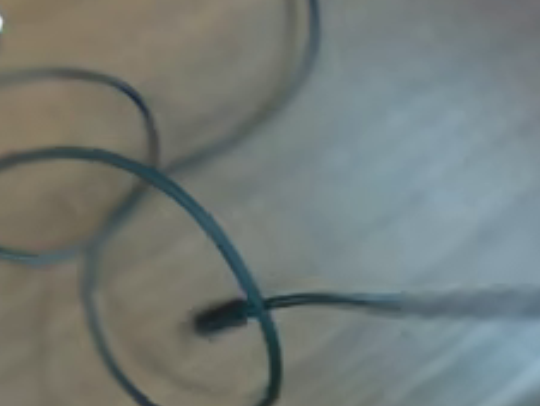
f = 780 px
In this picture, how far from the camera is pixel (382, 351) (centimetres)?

38.8 centimetres.

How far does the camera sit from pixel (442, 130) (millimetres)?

427 millimetres.

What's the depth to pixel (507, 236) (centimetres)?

42.8 centimetres.

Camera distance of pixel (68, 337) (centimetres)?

33.3 centimetres.

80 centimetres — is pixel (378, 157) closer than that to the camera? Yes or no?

Yes.

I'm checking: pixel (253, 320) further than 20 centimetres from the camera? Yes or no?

Yes.

